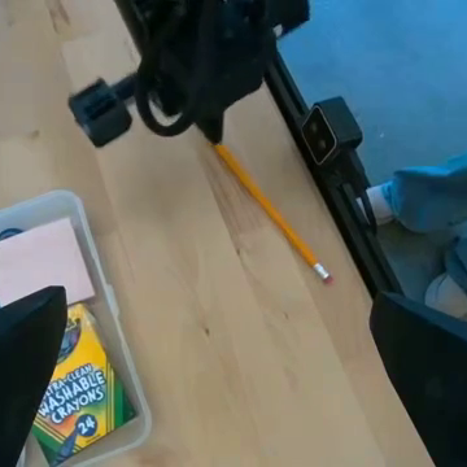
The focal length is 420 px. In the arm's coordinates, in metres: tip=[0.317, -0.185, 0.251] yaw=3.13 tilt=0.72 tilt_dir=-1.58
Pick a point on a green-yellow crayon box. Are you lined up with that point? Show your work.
Green-yellow crayon box: pixel (74, 385)
Spot straight below the gripper: (197, 373)
Offset right in the picture ≈ -0.092 m
Offset up in the picture ≈ -0.011 m
Picture right, in the arm's axes = (cos(yaw), sin(yaw)) = (cos(3.13), sin(3.13)) = (-1.000, 0.012)
Picture up, in the arm's axes = (-sin(yaw), cos(yaw)) = (-0.012, -1.000)
Move = offset right × picture right + offset up × picture up = -0.092 × (-1.000, 0.012) + (-0.011) × (-0.012, -1.000) = (0.092, 0.010) m
Target = tip + move = (0.317, -0.185) + (0.092, 0.010) = (0.409, -0.175) m
Length of the move = √(0.092² + 0.010²) = 0.093 m
Lined up (within 0.02 m)? 0.093 ≥ 0.02, so no
